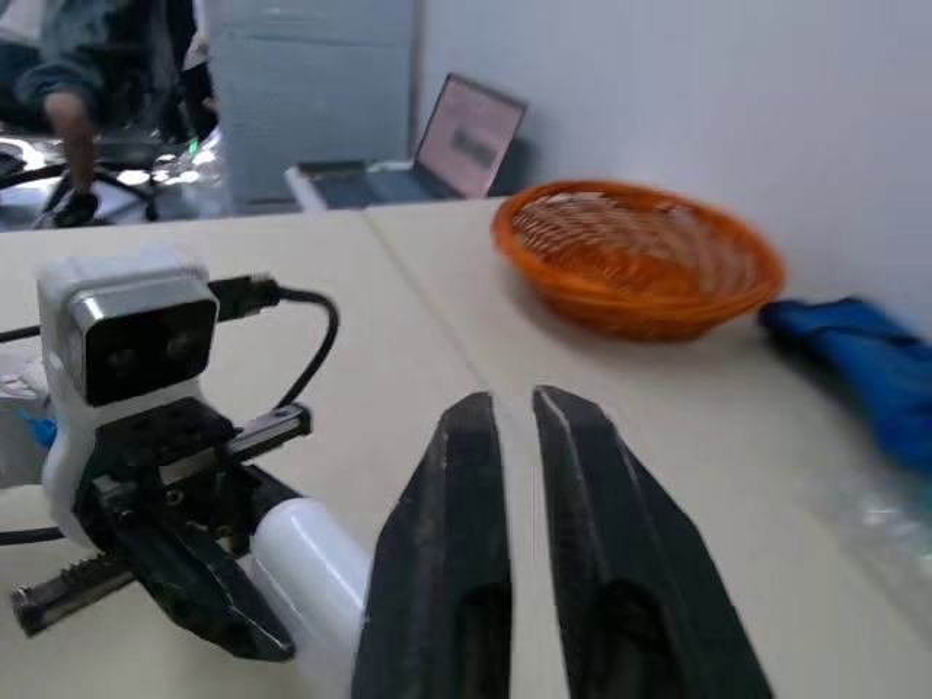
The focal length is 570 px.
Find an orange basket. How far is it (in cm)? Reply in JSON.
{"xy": [635, 262], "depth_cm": 64.4}
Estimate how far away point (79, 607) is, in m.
0.187
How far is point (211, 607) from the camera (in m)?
0.161
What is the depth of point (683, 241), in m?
0.641
